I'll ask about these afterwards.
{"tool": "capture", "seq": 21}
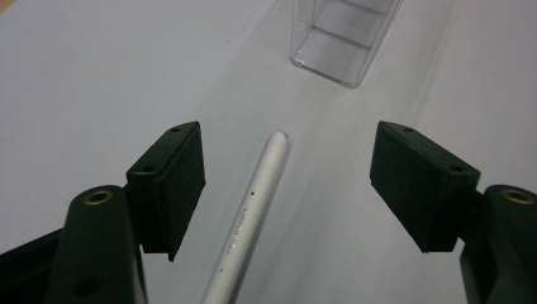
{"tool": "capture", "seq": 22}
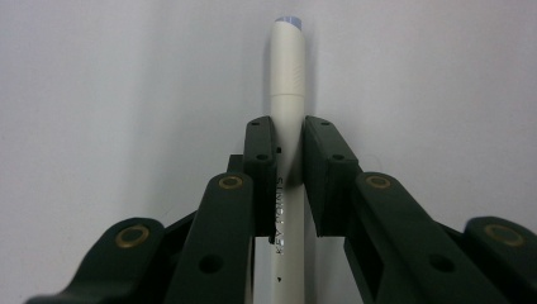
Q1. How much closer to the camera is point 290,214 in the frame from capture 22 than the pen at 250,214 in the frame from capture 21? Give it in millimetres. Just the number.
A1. 75

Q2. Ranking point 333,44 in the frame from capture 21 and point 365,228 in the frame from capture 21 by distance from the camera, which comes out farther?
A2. point 333,44 in the frame from capture 21

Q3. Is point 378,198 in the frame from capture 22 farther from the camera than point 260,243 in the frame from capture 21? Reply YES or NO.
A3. NO.

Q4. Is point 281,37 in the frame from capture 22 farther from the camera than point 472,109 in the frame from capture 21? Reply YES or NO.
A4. NO.

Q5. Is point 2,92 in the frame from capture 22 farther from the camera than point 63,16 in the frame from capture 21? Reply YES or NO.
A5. NO.

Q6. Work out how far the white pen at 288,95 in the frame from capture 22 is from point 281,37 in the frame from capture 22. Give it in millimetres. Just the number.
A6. 22

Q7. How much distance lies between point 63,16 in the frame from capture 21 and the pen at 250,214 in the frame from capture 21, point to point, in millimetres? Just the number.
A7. 262

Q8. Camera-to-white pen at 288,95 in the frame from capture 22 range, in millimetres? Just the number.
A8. 95

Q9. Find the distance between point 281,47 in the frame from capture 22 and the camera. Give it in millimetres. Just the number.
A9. 99

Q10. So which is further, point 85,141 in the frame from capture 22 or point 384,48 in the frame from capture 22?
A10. point 85,141 in the frame from capture 22

